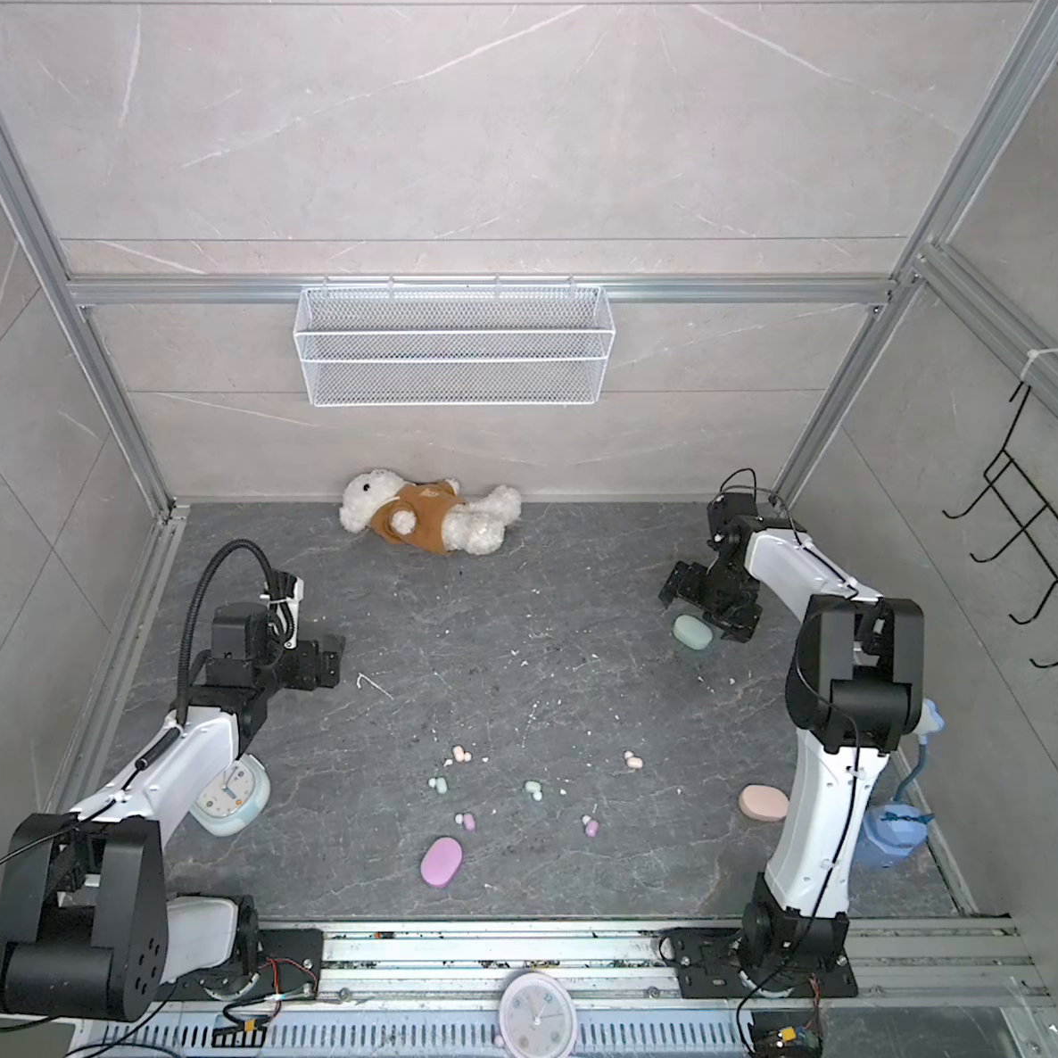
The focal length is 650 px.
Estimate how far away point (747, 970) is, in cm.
72.5
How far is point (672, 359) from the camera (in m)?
1.045
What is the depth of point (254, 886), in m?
0.812
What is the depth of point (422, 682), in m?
0.988
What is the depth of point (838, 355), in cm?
104.3
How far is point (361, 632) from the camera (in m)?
1.050
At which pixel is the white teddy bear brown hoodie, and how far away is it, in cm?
(433, 513), 109.2 cm
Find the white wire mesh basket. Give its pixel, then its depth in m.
(385, 354), 0.958 m
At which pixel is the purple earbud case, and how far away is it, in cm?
(442, 859), 80.8 cm
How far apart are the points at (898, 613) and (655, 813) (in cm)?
42.8
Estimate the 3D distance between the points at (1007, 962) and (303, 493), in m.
1.216
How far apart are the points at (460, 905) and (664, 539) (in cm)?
70.8
